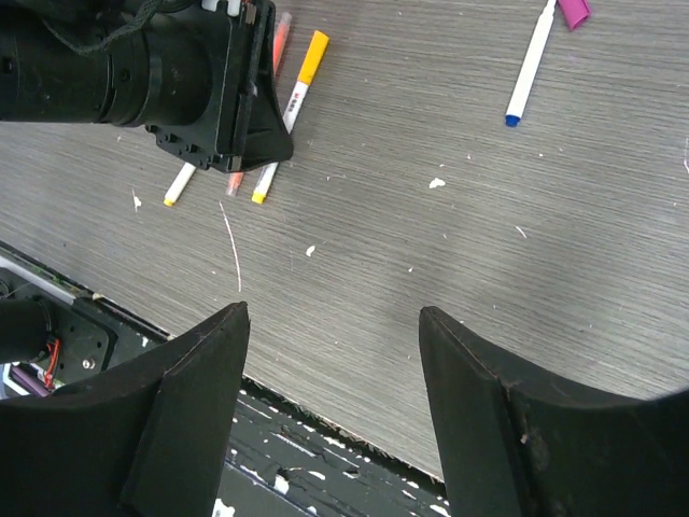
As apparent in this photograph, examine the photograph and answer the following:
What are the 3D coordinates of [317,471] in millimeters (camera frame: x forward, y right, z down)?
(319, -16, 157)

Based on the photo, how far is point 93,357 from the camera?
400 mm

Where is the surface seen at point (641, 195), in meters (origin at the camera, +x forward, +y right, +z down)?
(0.249, 0.180, -0.040)

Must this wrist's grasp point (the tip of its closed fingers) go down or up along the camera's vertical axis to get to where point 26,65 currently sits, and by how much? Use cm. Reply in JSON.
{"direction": "up", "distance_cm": 9.2}

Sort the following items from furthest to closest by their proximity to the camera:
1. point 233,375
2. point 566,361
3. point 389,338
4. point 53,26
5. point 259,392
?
1. point 259,392
2. point 389,338
3. point 566,361
4. point 53,26
5. point 233,375

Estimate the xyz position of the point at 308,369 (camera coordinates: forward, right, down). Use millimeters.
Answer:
(325, -23, 82)

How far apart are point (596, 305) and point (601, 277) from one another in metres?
0.017

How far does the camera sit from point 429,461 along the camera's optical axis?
0.948 ft

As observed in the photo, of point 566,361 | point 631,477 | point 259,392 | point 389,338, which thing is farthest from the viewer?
point 259,392

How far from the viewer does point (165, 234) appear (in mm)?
384

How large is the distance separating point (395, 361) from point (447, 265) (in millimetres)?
77

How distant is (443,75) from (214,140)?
166mm

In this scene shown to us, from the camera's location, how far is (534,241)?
0.270 m

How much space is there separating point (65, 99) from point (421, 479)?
302mm

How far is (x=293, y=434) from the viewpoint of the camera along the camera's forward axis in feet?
1.078

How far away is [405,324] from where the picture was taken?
299 mm

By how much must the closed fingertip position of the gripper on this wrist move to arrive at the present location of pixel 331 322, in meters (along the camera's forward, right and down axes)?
(0.171, -0.004, 0.027)

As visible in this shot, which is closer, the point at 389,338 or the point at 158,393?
the point at 158,393

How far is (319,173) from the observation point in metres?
0.328

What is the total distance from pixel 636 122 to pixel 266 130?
0.233 metres

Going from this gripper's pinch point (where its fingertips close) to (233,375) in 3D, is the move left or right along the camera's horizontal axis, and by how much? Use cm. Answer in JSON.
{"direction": "left", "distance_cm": 3.1}

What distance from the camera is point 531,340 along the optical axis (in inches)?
10.55

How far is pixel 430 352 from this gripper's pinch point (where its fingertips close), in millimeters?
36

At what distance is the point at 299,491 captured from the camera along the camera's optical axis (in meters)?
0.322

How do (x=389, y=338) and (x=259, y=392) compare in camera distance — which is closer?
(x=389, y=338)

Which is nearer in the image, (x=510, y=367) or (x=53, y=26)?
(x=510, y=367)

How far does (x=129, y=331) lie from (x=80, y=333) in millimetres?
57
